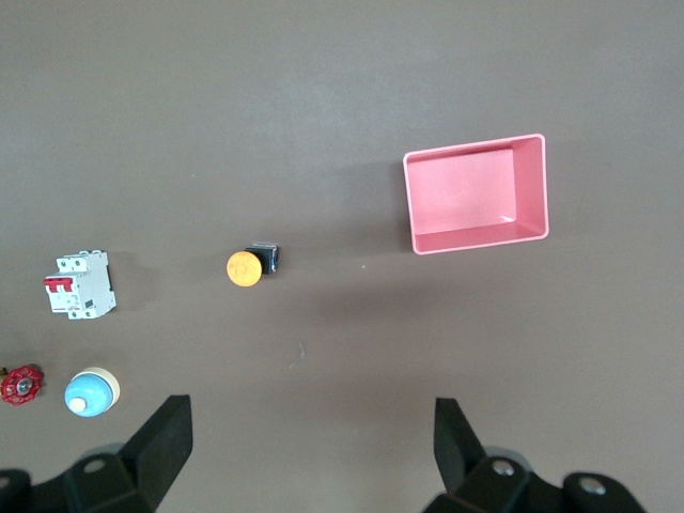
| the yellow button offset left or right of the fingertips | 8.8 centimetres left |
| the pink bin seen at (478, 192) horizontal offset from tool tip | 17.4 centimetres right |
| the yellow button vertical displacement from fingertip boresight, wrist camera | 2.1 centimetres up |
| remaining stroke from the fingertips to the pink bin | 34.5 centimetres |
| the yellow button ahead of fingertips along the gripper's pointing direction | 25.6 centimetres |
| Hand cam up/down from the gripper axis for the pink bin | Up |
